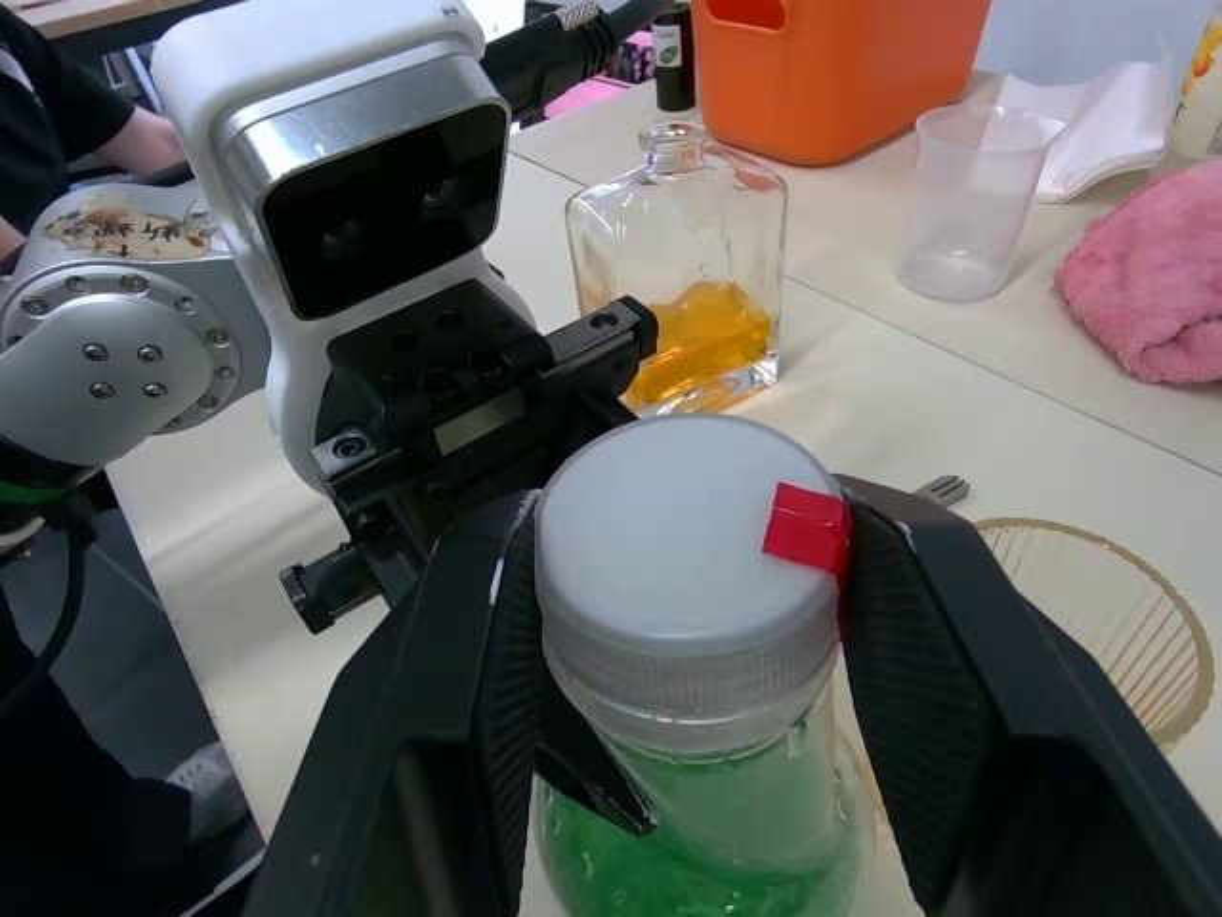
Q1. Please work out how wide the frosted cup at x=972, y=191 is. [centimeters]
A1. 6.1 centimeters or so.

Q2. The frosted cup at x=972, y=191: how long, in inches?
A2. 4.3 inches, roughly.

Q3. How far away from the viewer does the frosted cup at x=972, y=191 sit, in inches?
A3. The depth is 16.1 inches.

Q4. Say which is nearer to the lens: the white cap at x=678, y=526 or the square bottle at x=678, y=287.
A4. The white cap is the nearer one.

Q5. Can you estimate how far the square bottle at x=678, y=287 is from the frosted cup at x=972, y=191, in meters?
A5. Around 0.191 meters, point to point.

